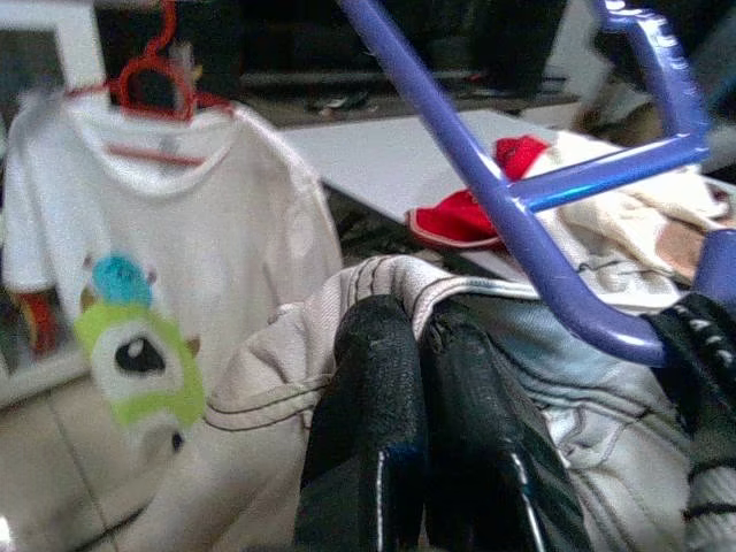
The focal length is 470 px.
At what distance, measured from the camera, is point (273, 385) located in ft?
0.38

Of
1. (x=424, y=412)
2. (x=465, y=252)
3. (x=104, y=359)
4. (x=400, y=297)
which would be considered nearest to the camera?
(x=424, y=412)

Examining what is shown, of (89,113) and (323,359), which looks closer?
(323,359)

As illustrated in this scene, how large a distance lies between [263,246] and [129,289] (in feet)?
0.67

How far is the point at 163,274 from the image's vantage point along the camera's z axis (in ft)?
2.03

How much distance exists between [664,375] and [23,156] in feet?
2.08

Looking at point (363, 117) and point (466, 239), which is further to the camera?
point (363, 117)

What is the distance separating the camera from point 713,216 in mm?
405

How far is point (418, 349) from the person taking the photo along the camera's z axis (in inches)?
2.96

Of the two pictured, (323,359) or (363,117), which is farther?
(363,117)

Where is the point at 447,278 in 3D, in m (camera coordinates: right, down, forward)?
(0.015, 0.000, 0.094)

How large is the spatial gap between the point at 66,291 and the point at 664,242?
70.9 cm

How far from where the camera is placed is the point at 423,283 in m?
0.09

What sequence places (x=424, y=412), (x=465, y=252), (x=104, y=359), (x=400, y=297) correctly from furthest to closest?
(x=104, y=359)
(x=465, y=252)
(x=400, y=297)
(x=424, y=412)

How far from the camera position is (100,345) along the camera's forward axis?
67.3 cm

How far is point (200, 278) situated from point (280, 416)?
0.55 meters

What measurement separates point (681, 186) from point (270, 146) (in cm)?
40.9

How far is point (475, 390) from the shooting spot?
6.4 cm

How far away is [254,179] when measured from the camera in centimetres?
54.3

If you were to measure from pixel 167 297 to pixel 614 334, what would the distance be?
2.110ft

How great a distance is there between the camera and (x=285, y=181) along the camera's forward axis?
0.53 m

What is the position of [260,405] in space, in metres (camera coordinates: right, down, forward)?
(-0.027, 0.031, 0.113)

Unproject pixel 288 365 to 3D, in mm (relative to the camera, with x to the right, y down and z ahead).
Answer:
(-21, 22, 117)
